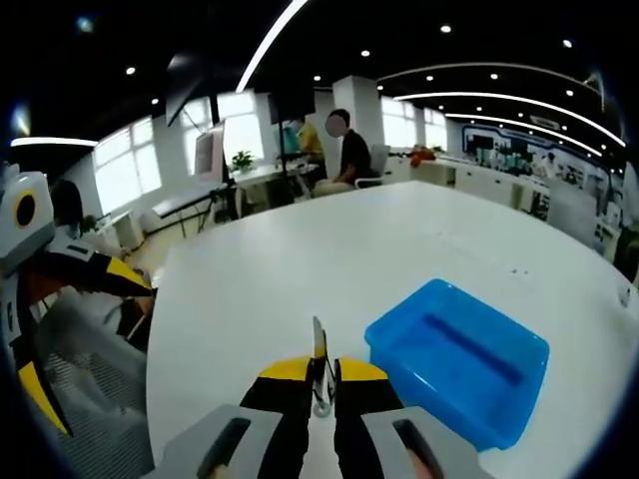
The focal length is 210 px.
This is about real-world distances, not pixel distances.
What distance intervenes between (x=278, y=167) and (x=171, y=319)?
241.8 cm

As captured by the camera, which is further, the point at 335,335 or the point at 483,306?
the point at 335,335

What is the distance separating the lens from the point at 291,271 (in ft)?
1.169

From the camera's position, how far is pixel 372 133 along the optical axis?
11.452ft

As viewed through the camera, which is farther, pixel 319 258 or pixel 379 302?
pixel 319 258

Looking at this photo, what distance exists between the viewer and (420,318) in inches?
8.55

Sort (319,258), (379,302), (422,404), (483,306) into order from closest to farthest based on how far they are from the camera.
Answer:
(422,404), (483,306), (379,302), (319,258)

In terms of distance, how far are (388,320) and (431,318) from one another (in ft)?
0.257

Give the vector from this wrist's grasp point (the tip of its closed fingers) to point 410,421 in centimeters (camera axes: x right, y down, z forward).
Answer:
(2.3, -1.1, -8.1)

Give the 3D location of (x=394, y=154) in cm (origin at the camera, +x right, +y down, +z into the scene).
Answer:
(118.5, -164.1, 301.3)

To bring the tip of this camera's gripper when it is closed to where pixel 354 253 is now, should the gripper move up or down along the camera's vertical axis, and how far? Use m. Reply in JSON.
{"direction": "up", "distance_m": 0.063}

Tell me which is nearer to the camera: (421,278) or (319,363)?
(319,363)

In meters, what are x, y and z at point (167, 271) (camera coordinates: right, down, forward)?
(-0.363, 0.040, 0.398)

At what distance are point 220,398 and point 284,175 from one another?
70.80 inches

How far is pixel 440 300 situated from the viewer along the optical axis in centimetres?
21.1

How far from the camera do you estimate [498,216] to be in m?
0.520

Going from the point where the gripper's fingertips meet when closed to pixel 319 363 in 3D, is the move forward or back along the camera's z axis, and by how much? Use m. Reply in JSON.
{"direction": "back", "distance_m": 0.036}

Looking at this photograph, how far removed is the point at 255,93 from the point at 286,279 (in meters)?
4.615

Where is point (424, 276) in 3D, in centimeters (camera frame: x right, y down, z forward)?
(16.3, 3.5, 30.7)

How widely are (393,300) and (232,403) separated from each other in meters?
0.233

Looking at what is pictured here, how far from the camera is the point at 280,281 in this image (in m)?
0.334

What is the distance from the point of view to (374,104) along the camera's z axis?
320.9 cm

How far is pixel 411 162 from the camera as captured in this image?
257.0 centimetres

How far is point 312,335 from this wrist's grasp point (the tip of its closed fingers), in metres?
0.114

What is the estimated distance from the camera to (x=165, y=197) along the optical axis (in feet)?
10.496

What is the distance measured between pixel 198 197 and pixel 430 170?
10.089 feet

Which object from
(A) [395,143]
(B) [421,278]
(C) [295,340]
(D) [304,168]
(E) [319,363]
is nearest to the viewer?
(E) [319,363]
